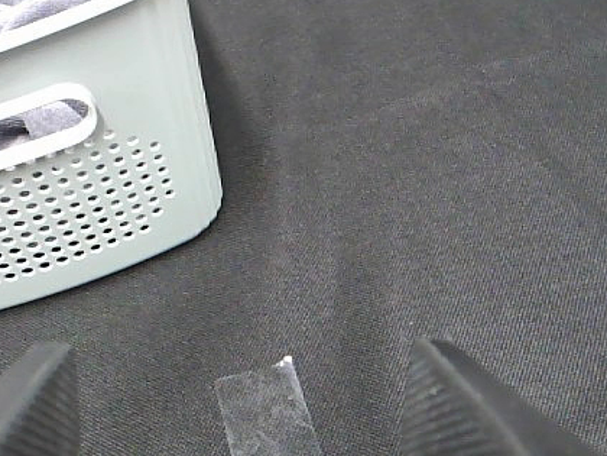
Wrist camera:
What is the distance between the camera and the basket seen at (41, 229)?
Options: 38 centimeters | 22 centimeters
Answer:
38 centimeters
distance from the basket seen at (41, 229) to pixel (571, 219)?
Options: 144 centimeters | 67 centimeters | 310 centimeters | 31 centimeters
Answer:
31 centimeters
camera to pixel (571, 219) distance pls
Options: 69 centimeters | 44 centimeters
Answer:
44 centimeters
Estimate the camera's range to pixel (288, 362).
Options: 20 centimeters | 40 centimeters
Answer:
40 centimeters
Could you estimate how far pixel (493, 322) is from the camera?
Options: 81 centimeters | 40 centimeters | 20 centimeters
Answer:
40 centimeters
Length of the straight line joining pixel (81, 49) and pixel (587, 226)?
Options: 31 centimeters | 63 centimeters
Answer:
31 centimeters
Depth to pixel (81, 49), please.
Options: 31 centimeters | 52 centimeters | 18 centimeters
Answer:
31 centimeters
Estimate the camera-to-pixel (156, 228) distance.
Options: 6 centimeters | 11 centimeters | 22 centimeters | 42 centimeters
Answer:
42 centimeters
